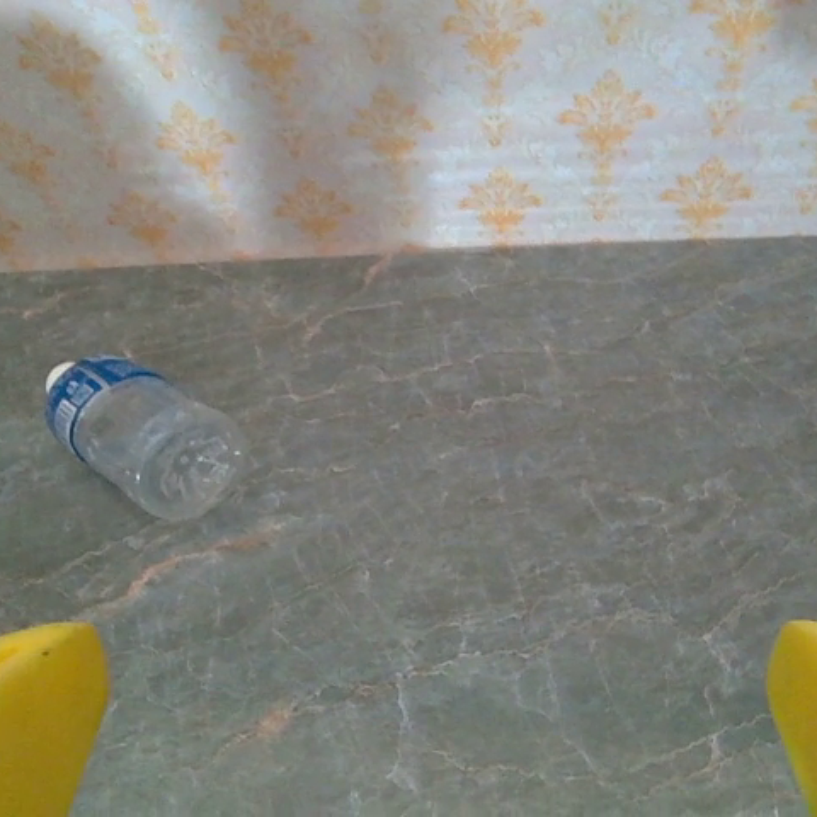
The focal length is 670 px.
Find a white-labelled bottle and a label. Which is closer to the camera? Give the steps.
White-labelled bottle: pixel (164, 446), depth ≈ 33.4 cm
Label: pixel (92, 375), depth ≈ 38.0 cm
Compare the depths: 33.4 < 38.0
Answer: white-labelled bottle
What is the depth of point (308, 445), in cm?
40.9
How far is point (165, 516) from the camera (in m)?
0.349
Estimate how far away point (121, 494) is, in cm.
40.3
